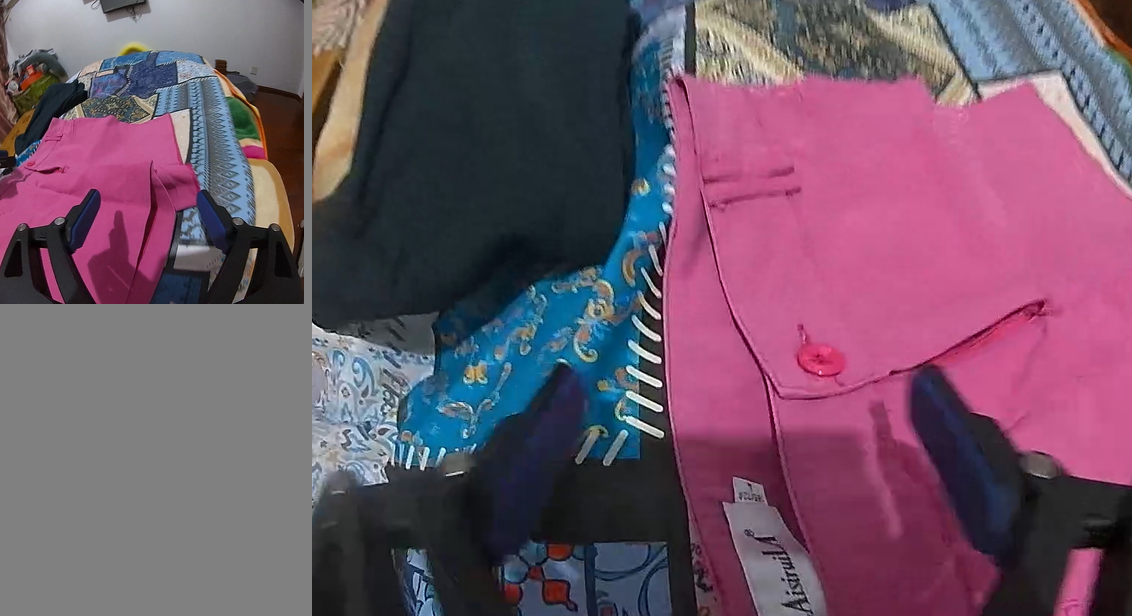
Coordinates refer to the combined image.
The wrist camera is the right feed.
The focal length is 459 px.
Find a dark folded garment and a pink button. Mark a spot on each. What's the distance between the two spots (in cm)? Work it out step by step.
Dark folded garment: pixel (483, 126), depth ≈ 21.1 cm
Pink button: pixel (820, 360), depth ≈ 15.6 cm
Gap across the image ≈ 19.7 cm
Depth gap = 21.1 - 15.6 = 5.5 cm
Distance = √(gap across the image² + depth gap²) = √(19.7² + 5.5²) = 20.5 cm
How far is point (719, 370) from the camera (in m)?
0.156
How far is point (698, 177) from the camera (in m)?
0.199
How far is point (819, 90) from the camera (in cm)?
25.7
